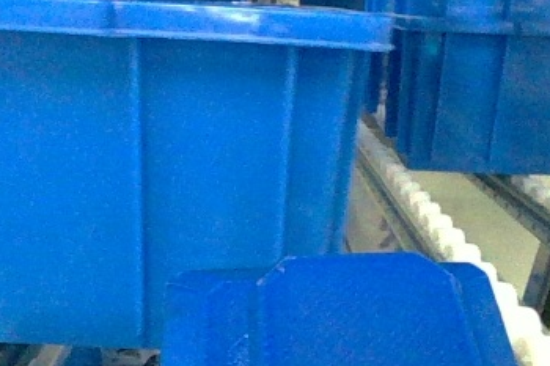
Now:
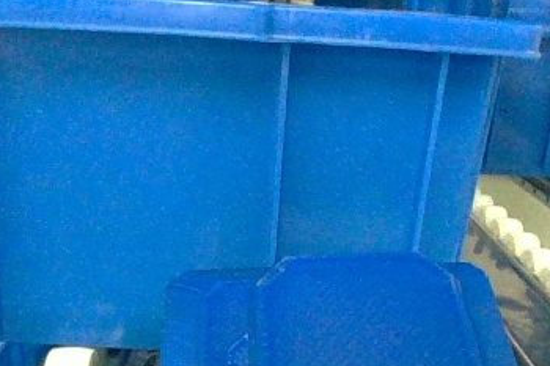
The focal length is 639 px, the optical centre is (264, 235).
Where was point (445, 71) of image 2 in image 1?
[300, 65]
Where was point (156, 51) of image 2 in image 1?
[9, 47]
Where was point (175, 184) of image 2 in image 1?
[40, 180]
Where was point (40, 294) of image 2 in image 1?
out of view
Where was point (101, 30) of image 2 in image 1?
out of view
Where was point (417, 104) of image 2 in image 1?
[276, 98]
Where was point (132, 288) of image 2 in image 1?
[8, 283]
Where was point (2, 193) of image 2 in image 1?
out of view
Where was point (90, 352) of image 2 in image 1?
out of view
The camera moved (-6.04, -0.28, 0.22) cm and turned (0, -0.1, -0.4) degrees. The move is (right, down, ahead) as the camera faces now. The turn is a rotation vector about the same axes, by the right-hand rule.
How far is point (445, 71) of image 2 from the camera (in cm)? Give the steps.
Same point in image 1: (300, 65)
Lens distortion: small
Without the rotation = (300, 65) rotated by (0, 0.1, 0.4) degrees = (302, 65)
Parallax in x = 302 - 445 = -143 px
Pixels from centre = 302 - 264 = 38 px
Depth = (focal length · move right - pixels from centre · move ahead) / parallax = (639 · (-6.04) - 38 · 0.22) / (-143) = (-3859.56 - 8.36) / (-143) = -3867.92 / (-143) = 27.0 cm
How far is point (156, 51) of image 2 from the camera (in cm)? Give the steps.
Same point in image 1: (9, 47)
Lens distortion: small
Without the rotation = (9, 47) rotated by (0, 0.1, 0.4) degrees = (12, 45)
Parallax in x = 12 - 156 = -144 px
Pixels from centre = 12 - 264 = -252 px
Depth = (focal length · move right - pixels from centre · move ahead) / parallax = (639 · (-6.04) - (-252) · 0.22) / (-144) = (-3859.56 - (-55.44)) / (-144) = -3804.12 / (-144) = 26.4 cm
